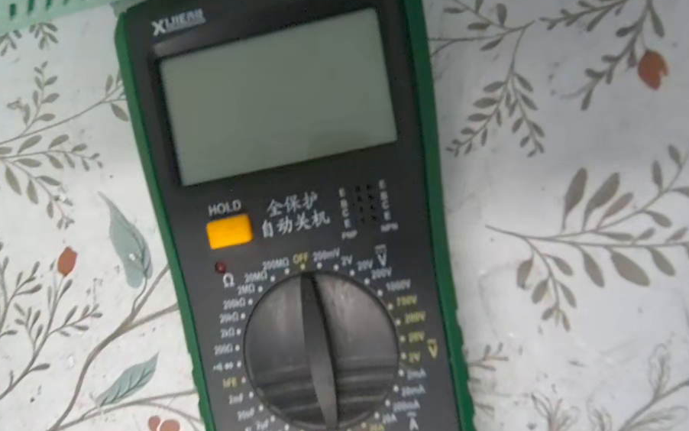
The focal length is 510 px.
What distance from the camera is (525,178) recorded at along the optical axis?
17.8 centimetres

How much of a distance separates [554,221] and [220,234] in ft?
0.357

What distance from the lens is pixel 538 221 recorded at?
17.9 centimetres

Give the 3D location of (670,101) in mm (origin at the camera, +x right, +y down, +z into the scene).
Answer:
(100, -33, 177)

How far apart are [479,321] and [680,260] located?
65 mm

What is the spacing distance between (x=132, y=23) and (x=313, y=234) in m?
0.079

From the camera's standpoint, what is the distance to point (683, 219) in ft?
0.590

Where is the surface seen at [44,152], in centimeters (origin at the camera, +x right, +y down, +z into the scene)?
(-10.9, -2.1, 17.3)

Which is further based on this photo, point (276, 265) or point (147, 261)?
point (147, 261)

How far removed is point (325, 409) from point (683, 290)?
12.1cm

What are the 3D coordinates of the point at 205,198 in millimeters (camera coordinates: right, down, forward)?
(-43, -5, 151)

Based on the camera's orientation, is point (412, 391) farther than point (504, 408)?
No

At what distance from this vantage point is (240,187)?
0.495 ft

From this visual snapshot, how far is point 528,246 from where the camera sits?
180 mm

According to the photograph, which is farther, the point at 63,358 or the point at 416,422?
the point at 63,358

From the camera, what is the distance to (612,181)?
7.03 inches

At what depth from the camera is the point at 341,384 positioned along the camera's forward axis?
0.515 ft

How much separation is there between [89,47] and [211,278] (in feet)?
0.294

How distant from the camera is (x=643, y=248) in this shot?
181 mm

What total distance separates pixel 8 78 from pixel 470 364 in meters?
0.189

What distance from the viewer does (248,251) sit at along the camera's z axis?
15.2cm
